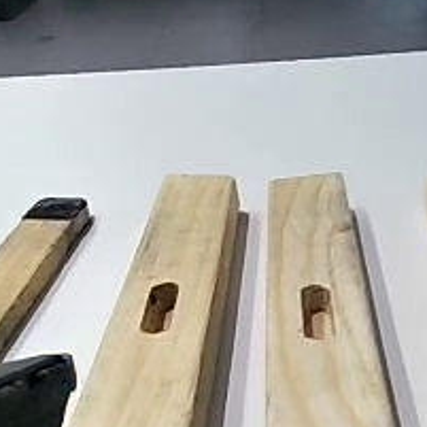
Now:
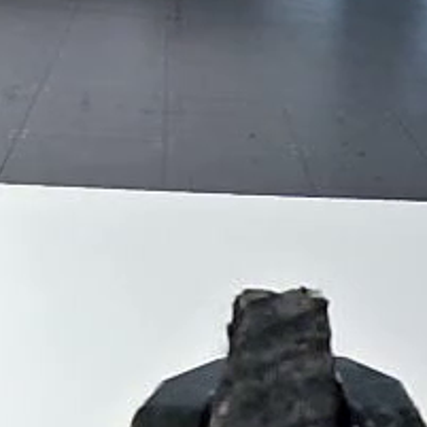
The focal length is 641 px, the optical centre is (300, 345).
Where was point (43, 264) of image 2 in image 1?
[77, 109]
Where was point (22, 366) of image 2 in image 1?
[53, 158]
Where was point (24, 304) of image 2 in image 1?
[60, 129]
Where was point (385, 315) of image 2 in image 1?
[339, 117]
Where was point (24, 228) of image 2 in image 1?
[67, 92]
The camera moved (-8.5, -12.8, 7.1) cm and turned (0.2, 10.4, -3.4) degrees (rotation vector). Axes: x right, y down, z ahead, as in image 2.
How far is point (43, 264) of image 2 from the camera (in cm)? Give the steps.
Same point in image 1: (77, 109)
Lens distortion: small
Corrected for the turn = (77, 109) rotated by (-0.2, -10.4, 3.4) degrees = (-47, 74)
Parallax in y = 74 - 264 = -190 px
Pixels from centre = 74 - 345 = -271 px
Depth = (focal length · move down - pixels from centre · move ahead) / parallax = (641 · (-12.8) - (-271) · 7.1) / (-190) = (-8204.8 - (-1924.1)) / (-190) = -6280.7 / (-190) = 33.1 cm
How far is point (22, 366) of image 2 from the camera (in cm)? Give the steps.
Same point in image 1: (53, 158)
Lens distortion: small
Corrected for the turn = (53, 158) rotated by (-0.2, -10.4, 3.4) degrees = (-79, 124)
Parallax in y = 124 - 366 = -242 px
Pixels from centre = 124 - 345 = -221 px
Depth = (focal length · move down - pixels from centre · move ahead) / parallax = (641 · (-12.8) - (-221) · 7.1) / (-242) = (-8204.8 - (-1569.1)) / (-242) = -6635.7 / (-242) = 27.4 cm
